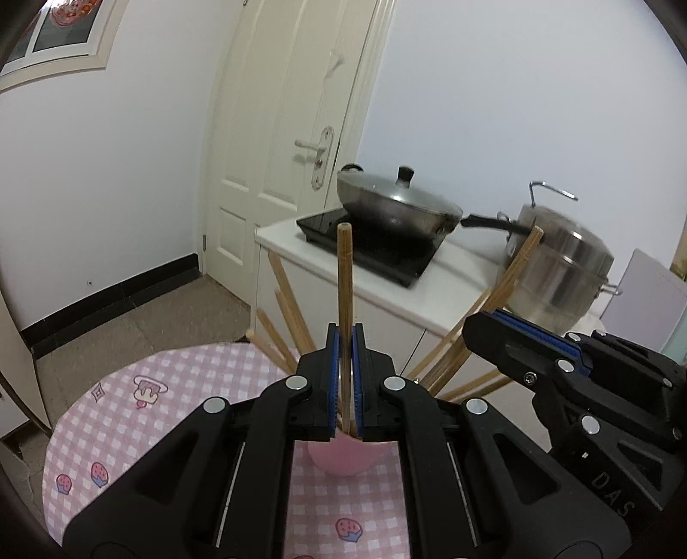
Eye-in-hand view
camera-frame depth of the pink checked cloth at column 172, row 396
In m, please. 0.244
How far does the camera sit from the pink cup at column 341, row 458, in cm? 19.3
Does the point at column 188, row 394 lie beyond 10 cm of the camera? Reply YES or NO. YES
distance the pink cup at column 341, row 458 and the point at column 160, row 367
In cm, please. 25.9
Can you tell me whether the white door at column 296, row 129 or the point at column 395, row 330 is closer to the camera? point at column 395, row 330
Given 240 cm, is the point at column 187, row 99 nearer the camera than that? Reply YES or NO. YES
